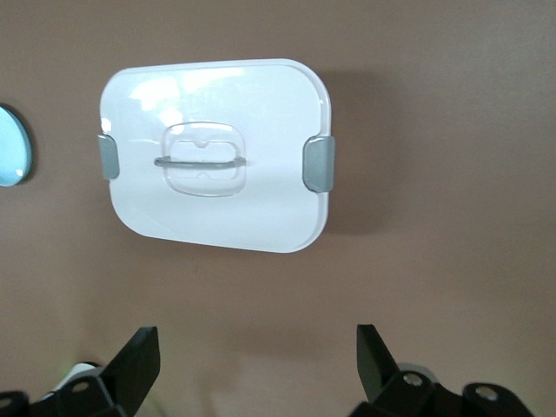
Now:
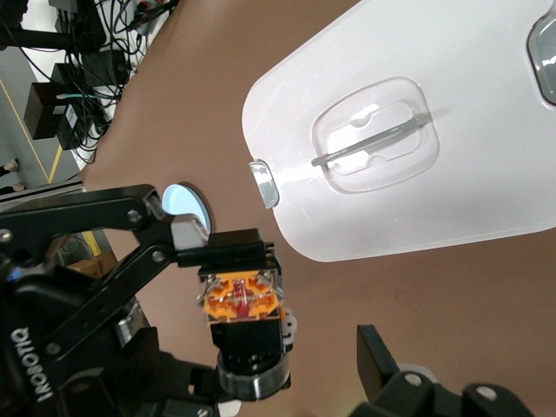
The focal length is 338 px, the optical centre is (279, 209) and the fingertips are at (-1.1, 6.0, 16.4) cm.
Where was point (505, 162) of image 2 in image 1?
[277, 207]
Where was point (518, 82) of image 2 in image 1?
[294, 165]
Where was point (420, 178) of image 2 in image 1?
[227, 198]
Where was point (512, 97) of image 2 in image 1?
[289, 172]
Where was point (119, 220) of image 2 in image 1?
out of view
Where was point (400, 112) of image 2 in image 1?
[228, 150]
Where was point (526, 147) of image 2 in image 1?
[289, 203]
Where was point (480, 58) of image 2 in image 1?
[281, 141]
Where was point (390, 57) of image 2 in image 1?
[232, 111]
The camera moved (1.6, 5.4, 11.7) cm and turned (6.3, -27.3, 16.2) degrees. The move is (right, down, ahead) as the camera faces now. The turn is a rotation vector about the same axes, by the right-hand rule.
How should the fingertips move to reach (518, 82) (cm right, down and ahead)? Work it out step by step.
In image 1: (294, 165)
Lens distortion: small
Without the rotation = (294, 165) rotated by (-6.3, 27.3, -16.2) degrees = (459, 171)
Parallax in y = 171 - 82 = 89 px
Pixels from centre = 171 - 209 = -38 px
Depth = (focal length × move down - pixels from centre × move ahead) / parallax = (338 × 5.4 - (-38) × 11.7) / 89 = (1825.2 - (-444.6)) / 89 = 2269.8 / 89 = 25.5 cm
Right of the camera ≈ 18.2 cm
Down from the camera ≈ -9.8 cm
From the fingertips = (right, down, depth) - fingertips = (18.2, -9.8, 25.5) - (-1.1, 6.0, 16.4) = (19.3, -15.8, 9.1) cm
Would closing now pinch that exact spot? no
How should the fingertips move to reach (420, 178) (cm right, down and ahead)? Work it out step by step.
In image 1: (227, 198)
Lens distortion: small
Without the rotation = (227, 198) rotated by (-6.3, 27.3, -16.2) degrees = (395, 228)
Parallax in y = 228 - 178 = 50 px
Pixels from centre = 228 - 209 = 19 px
Depth = (focal length × move down - pixels from centre × move ahead) / parallax = (338 × 5.4 - 19 × 11.7) / 50 = (1825.2 - 222.3) / 50 = 1602.9 / 50 = 32.1 cm
Right of the camera = (x - centre x) × depth / focal length = (420 - 279) × 32.1 / 338 = 13.4 cm
Down from the camera = (y - centre y) × depth / focal length = (178 - 209) × 32.1 / 338 = -2.9 cm
From the fingertips = (right, down, depth) - fingertips = (13.4, -2.9, 32.1) - (-1.1, 6.0, 16.4) = (14.5, -8.9, 15.7) cm
Would closing now pinch that exact spot? no
